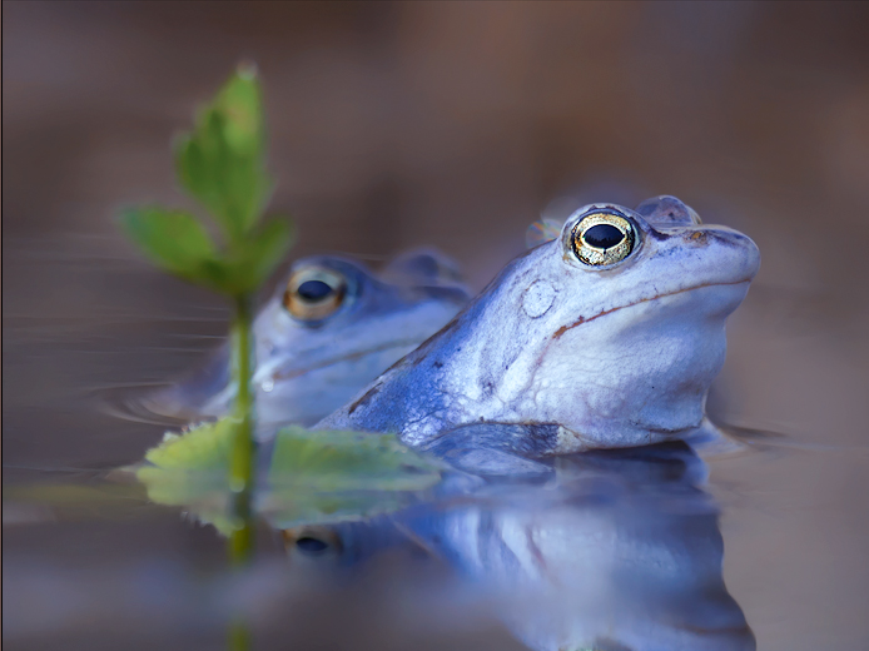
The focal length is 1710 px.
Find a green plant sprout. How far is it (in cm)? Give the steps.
Position in the image: (229, 256)
Edges: (237, 68), (241, 560)
Apparent size = sqrt((241 - 237)**2 + (560 - 68)**2) = 492 px
True size ~ 2.6 cm
Distance from the camera = focal length * true size / apparent size = 1710 * 2.6 / 492 = 9.0 cm
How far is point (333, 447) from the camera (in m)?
0.124
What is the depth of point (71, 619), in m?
0.102
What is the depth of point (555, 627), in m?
0.102
